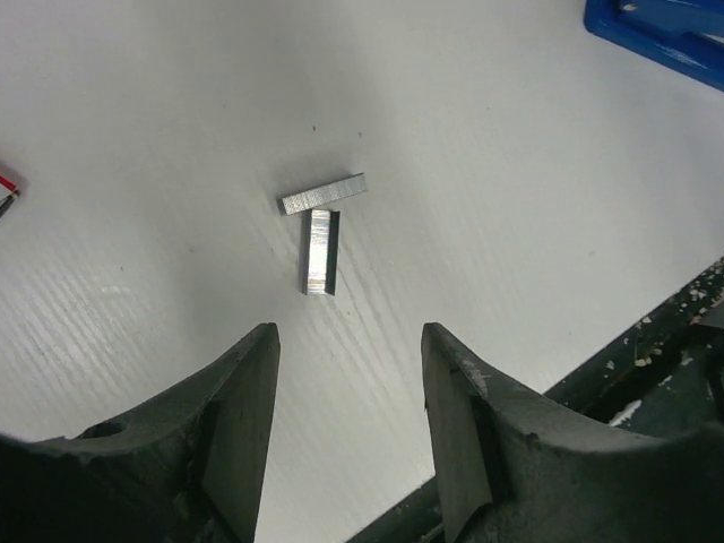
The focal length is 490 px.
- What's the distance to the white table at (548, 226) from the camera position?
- 25.3 centimetres
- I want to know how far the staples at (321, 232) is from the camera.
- 20.6 centimetres
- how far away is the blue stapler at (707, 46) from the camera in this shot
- 27.0 centimetres
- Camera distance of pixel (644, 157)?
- 27.3 centimetres
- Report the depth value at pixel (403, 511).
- 23.7 centimetres
